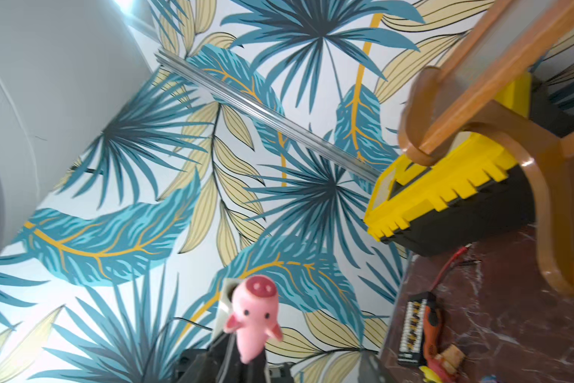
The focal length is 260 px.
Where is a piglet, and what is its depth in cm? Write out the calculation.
Location: (253, 318)
Edge pixels: (226, 332), (278, 303)
Size in pixels = sqrt((278 - 226)^2 + (332 - 303)^2) = 60 px
Physical size: about 3.1 cm
Distance = focal length * physical size / size in pixels = 260 * 3.1 / 60 = 13.4 cm
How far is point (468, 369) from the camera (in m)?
0.404
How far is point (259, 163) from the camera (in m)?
0.796
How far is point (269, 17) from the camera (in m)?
0.566
